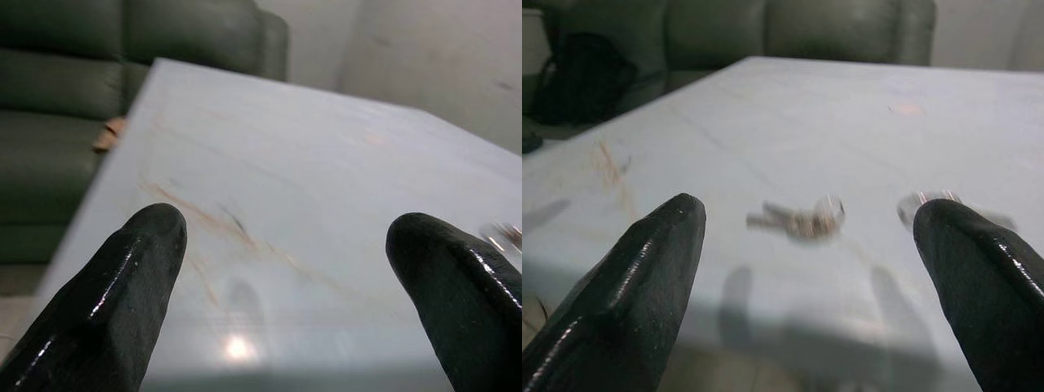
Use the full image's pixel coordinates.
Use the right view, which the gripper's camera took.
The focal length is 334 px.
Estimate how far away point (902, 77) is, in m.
0.750
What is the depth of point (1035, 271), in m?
0.063
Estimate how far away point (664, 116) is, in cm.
47.8
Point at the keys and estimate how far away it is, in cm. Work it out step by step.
Pixel: (800, 219)
Edge pixels: (747, 225), (843, 216)
Size in pixels = sqrt((843 - 747)^2 + (225 - 216)^2) = 96 px
True size ≈ 7.2 cm
Distance from the camera = focal length * true size / size in pixels = 334 * 7.2 / 96 = 25.1 cm
